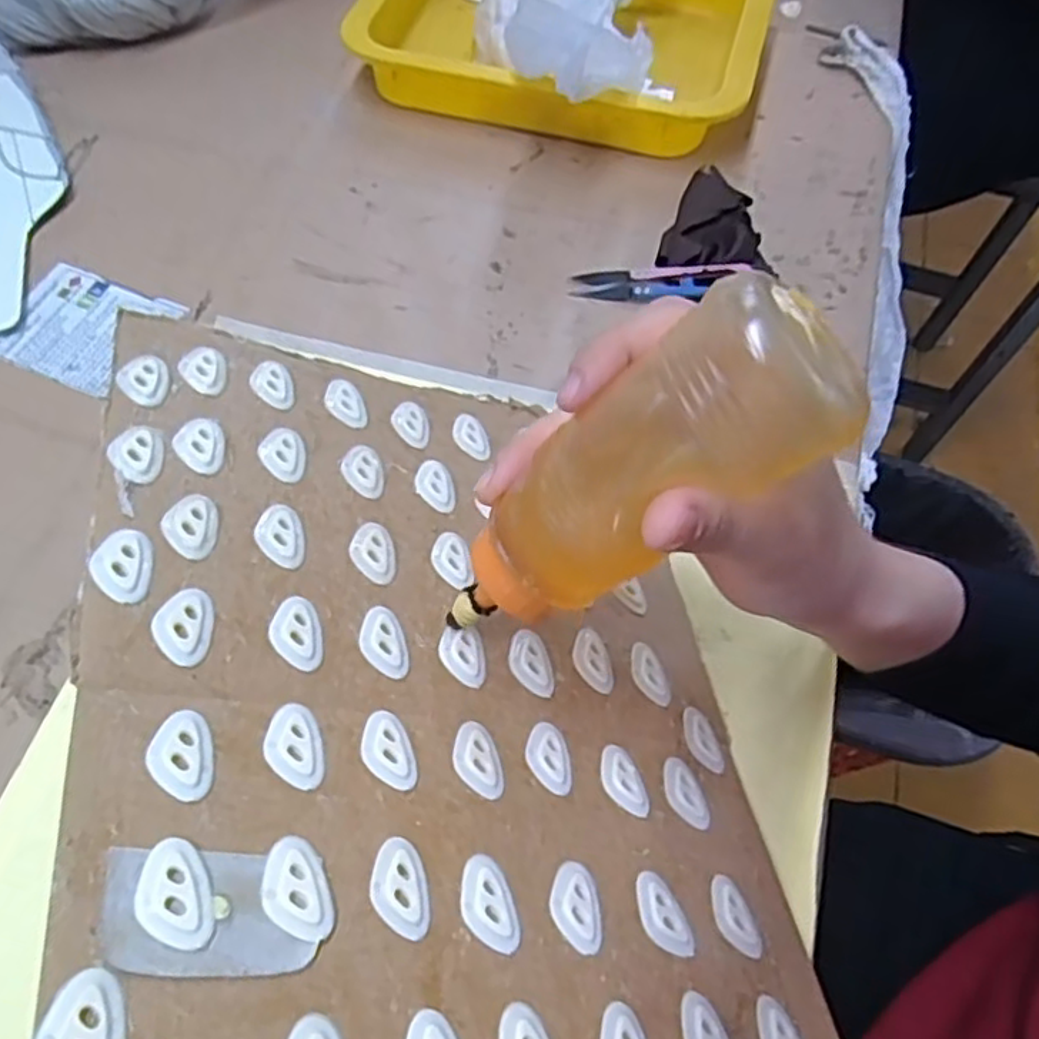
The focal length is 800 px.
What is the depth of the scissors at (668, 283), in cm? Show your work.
Edge pixels: (570, 284), (768, 270)
Real size across the line of sight ≈ 11.0 cm
Apparent size = sqrt((768 - 570)^2 + (284 - 270)^2) = 198 px
Distance = focal length * real size / apparent size = 800 * 11.0 / 198 = 44.4 cm
